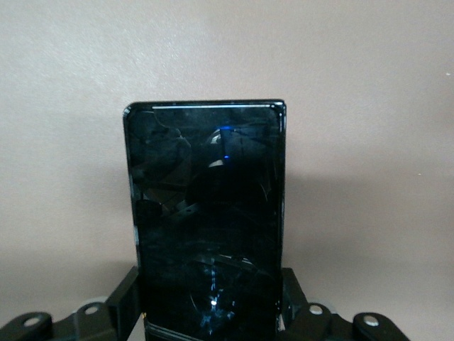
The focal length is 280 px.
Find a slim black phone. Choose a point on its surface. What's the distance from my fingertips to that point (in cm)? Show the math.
Where the fingertips would meet: at (211, 277), depth ~ 16.4 cm
Slim black phone: at (206, 160), depth ~ 11.7 cm
Ahead = object depth - fingertip depth = 11.7 - 16.4 = -4.7 cm
Right of the fingertips ~ 0.0 cm
Down from the fingertips ~ -6.8 cm
Distance = sqrt(ahead**2 + right**2 + down**2) = sqrt((-4.7)**2 + 0.0**2 + (-6.8)**2) = 8.3 cm
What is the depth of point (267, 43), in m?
0.175
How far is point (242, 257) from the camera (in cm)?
12.6
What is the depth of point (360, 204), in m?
0.202
